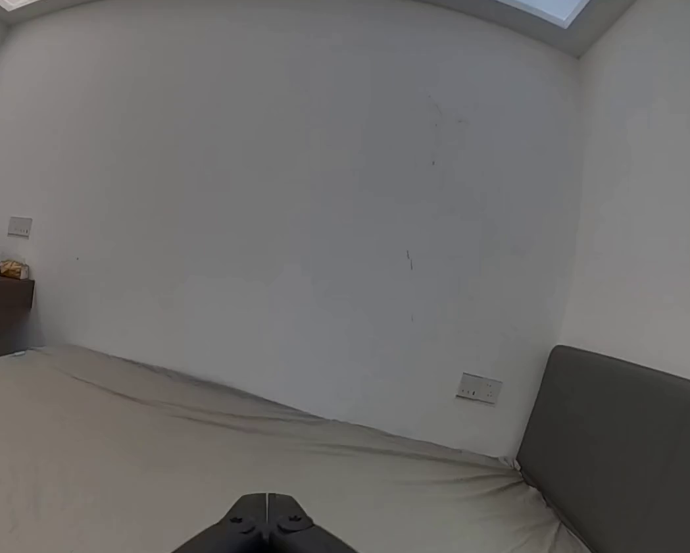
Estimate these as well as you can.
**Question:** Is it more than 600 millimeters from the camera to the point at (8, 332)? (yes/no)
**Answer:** Yes

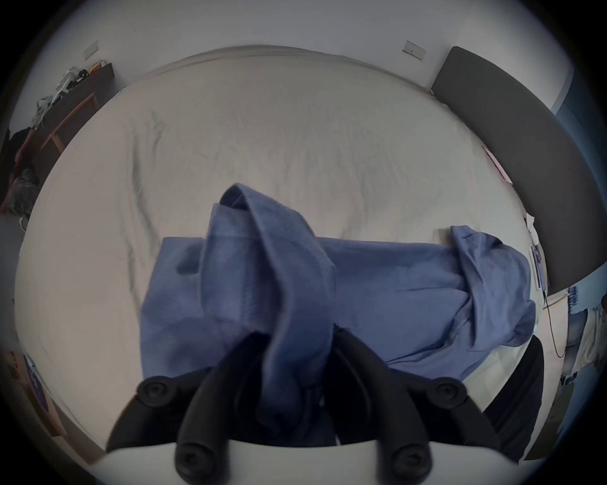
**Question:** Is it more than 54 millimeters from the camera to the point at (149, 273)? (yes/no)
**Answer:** Yes

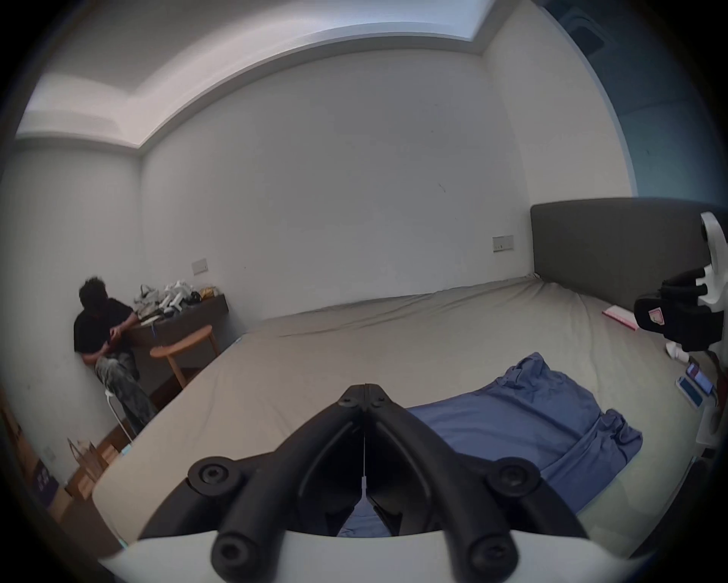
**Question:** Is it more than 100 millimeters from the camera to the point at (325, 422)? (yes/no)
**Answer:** No

